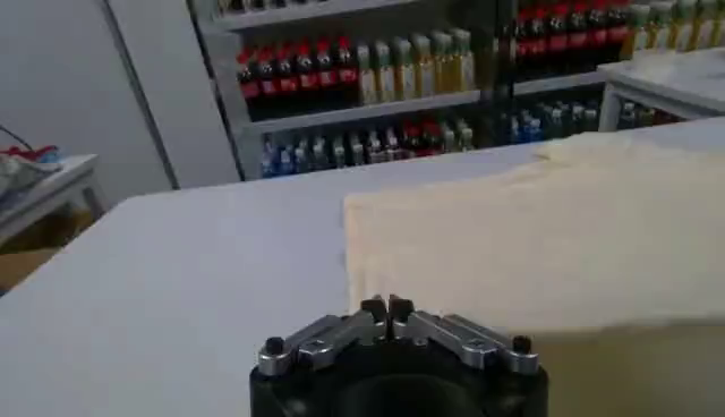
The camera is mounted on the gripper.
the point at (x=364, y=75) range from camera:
1.356 m
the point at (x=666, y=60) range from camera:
1.054 m
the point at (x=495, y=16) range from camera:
1.188 m
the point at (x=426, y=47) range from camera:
1.328 m
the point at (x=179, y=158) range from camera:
2.087 m
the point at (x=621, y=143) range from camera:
0.642 m
